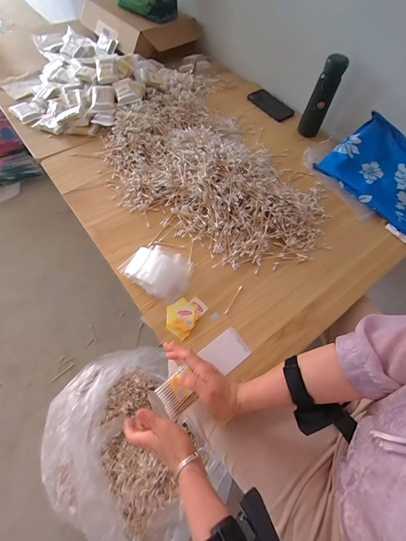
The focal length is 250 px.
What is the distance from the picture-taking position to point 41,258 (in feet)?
3.535

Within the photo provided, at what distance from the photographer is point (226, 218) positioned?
557 millimetres

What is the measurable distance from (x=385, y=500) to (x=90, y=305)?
37.80 inches

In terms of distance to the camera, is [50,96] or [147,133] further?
[50,96]

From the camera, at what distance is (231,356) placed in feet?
1.518

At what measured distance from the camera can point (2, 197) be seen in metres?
1.152

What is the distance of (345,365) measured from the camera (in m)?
0.311

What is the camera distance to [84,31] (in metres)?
0.906

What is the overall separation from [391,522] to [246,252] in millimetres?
421

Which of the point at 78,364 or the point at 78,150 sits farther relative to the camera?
the point at 78,364

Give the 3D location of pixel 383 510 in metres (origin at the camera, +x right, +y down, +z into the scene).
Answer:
(0.144, 0.191, 0.200)

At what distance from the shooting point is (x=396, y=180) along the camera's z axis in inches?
20.97

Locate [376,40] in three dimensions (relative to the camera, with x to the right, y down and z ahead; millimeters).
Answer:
(266, -353, 386)

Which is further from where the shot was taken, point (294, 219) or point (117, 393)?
point (117, 393)

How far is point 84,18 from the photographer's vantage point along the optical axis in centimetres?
89.7

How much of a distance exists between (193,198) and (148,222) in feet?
0.381

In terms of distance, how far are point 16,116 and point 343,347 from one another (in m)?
0.945

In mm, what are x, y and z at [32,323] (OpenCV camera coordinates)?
(-608, 191, 899)

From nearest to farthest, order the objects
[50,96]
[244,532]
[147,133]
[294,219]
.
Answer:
[244,532] < [294,219] < [147,133] < [50,96]

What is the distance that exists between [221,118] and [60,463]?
1.046 meters

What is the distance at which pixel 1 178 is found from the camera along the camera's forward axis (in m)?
1.152

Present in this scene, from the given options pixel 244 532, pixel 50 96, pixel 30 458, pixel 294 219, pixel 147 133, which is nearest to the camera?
pixel 244 532

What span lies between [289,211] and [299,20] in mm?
430
